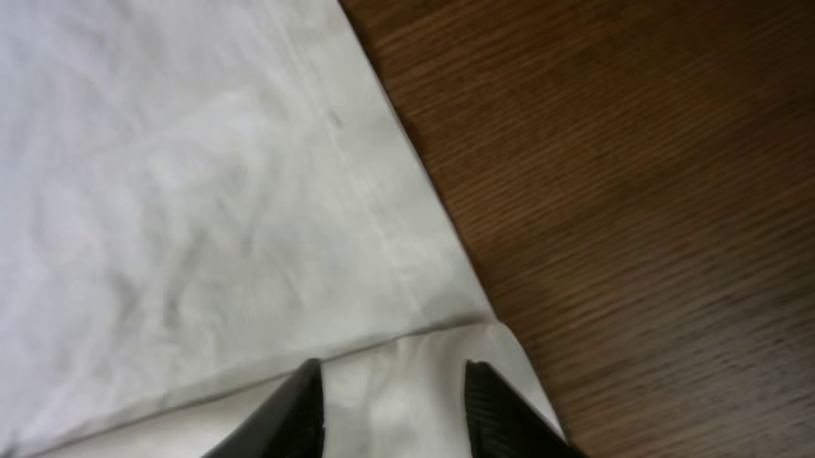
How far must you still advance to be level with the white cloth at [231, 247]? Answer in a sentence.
For the fingertips to be even with the white cloth at [231, 247], the arm must advance 6.9 centimeters.
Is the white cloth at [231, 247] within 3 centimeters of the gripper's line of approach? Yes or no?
no
